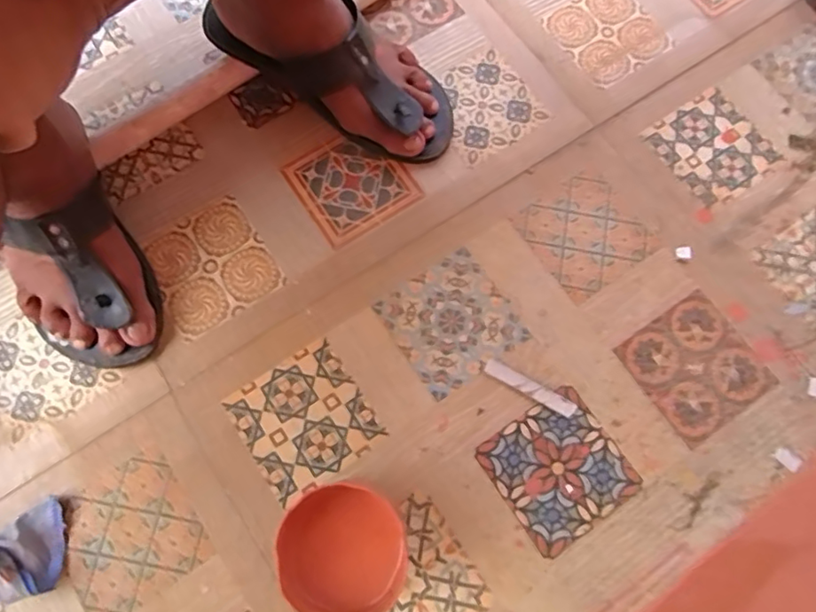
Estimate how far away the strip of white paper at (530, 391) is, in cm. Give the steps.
Edges: (485, 363), (575, 413)
Real span ≈ 9.5 cm
Apparent span = √((575 − 485)² + (413 − 363)²) = 103 px
Focal length ≈ 550 px
Depth = focal length × real span / apparent span = 550 × 9.5 / 103 = 50.7 cm
